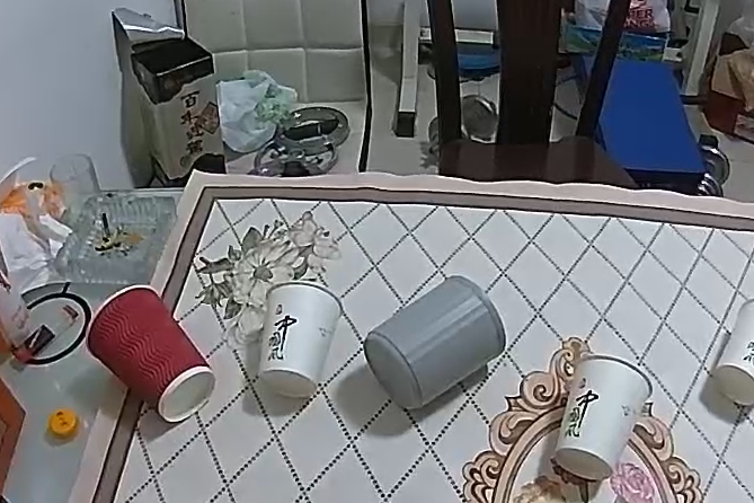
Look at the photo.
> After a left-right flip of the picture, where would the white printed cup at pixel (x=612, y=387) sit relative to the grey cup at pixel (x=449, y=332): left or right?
left
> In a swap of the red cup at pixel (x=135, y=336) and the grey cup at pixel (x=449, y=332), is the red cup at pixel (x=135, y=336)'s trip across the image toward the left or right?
right
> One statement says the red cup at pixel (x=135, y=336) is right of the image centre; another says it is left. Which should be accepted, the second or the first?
the second
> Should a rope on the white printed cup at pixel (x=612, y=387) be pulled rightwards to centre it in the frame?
no
